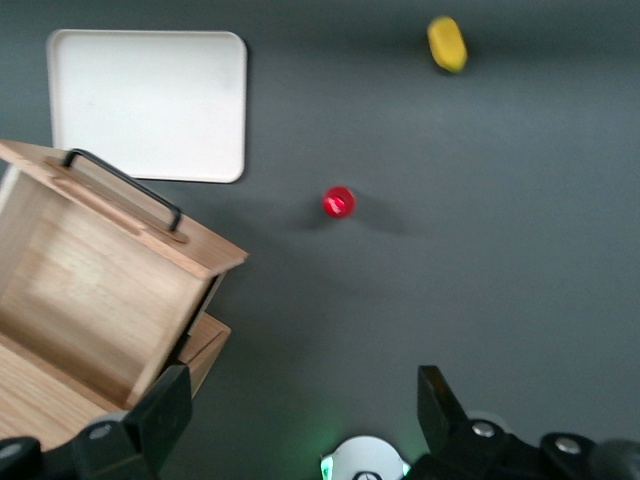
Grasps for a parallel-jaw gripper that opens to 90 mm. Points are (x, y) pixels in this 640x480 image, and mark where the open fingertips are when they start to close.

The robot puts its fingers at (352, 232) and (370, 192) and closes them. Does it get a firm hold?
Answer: No

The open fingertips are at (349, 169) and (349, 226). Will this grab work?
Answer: No

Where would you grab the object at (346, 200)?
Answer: [[322, 188], [355, 217]]

